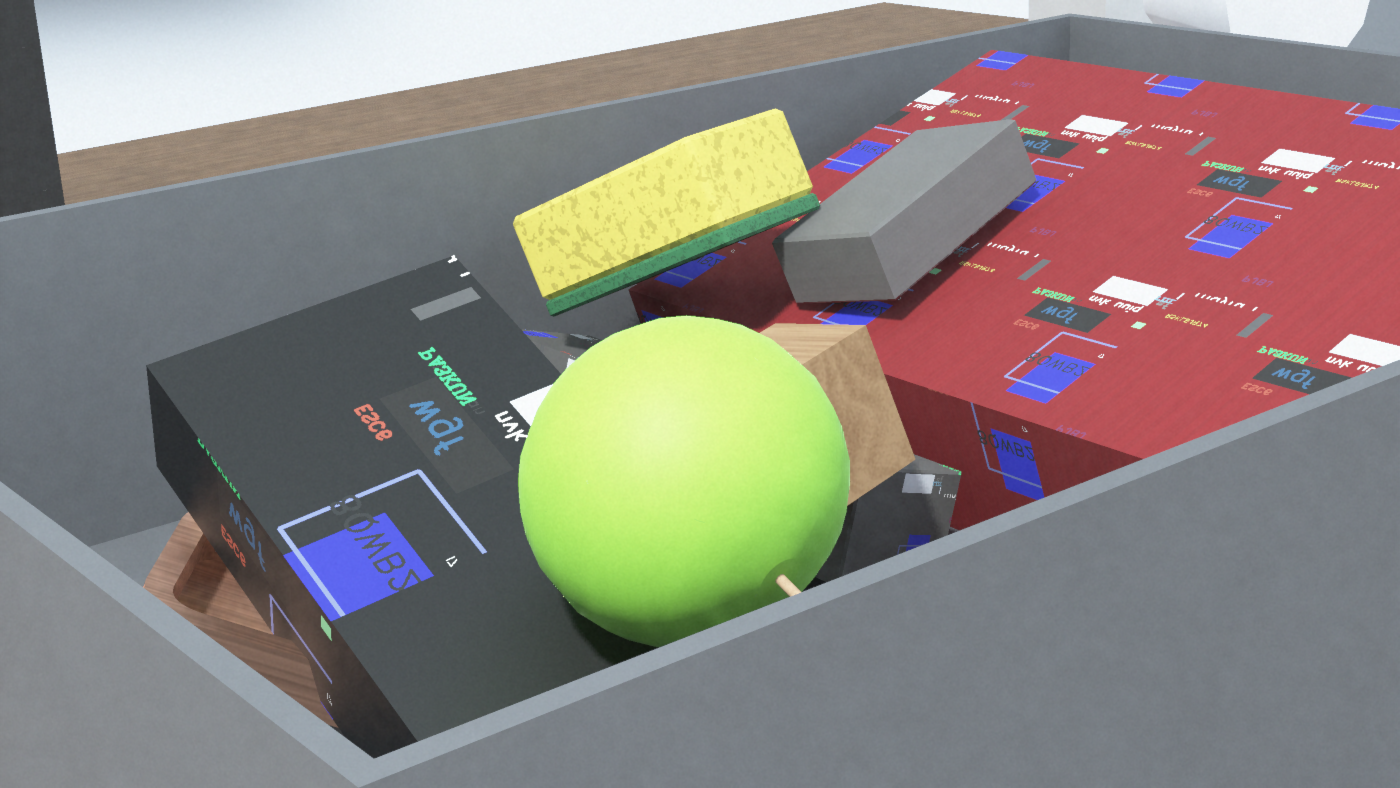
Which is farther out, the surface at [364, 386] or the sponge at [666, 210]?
The sponge at [666, 210]

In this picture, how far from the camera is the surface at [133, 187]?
~473.2 cm

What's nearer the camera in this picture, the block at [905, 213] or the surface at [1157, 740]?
The surface at [1157, 740]

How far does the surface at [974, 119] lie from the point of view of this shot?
~79.6 cm

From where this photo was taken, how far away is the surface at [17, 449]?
~66.6 cm

